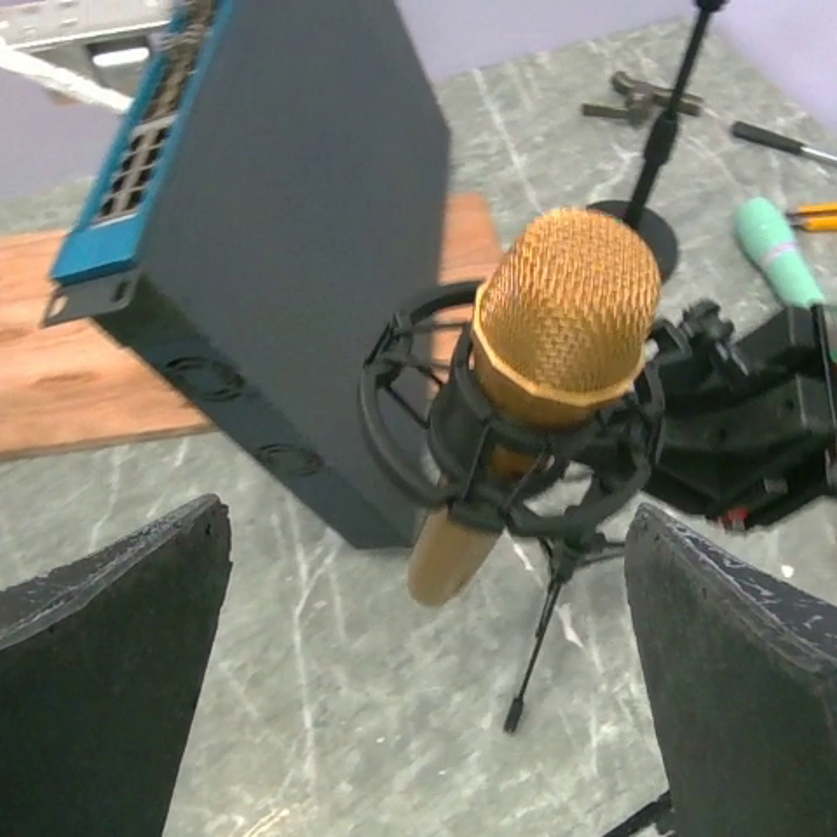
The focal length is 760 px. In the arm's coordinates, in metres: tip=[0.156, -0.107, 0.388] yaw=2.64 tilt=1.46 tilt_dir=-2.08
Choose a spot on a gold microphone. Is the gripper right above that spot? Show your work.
Gold microphone: pixel (571, 295)
Where the gripper would land: (379, 781)
Offset right in the image ~ 0.031 m
Offset up in the image ~ 0.052 m
Image right, in the arm's axes = (cos(yaw), sin(yaw)) = (cos(2.64), sin(2.64)) = (-0.877, 0.481)
Image up, in the arm's axes = (-sin(yaw), cos(yaw)) = (-0.481, -0.877)
Move = offset right * image right + offset up * image up = 0.031 * (-0.877, 0.481) + 0.052 * (-0.481, -0.877) = (-0.052, -0.031) m
Target = tip + move = (0.156, -0.107) + (-0.052, -0.031) = (0.104, -0.138) m
Distance to move = sqrt((-0.052)**2 + (-0.031)**2) = 0.061 m
Lined up (within 0.02 m)? 0.061 >= 0.02, so no
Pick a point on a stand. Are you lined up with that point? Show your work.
Stand: pixel (565, 562)
Where the gripper would land: (379, 781)
Offset right in the image ~ 0.120 m
Offset up in the image ~ 0.140 m
Image right, in the arm's axes = (cos(yaw), sin(yaw)) = (cos(2.64), sin(2.64)) = (-0.877, 0.481)
Image up, in the arm's axes = (-sin(yaw), cos(yaw)) = (-0.481, -0.877)
Move = offset right * image right + offset up * image up = 0.120 * (-0.877, 0.481) + 0.140 * (-0.481, -0.877) = (-0.173, -0.065) m
Target = tip + move = (0.156, -0.107) + (-0.173, -0.065) = (-0.017, -0.172) m
Distance to move = sqrt((-0.173)**2 + (-0.065)**2) = 0.185 m
Lined up (within 0.02 m)? 0.185 >= 0.02, so no
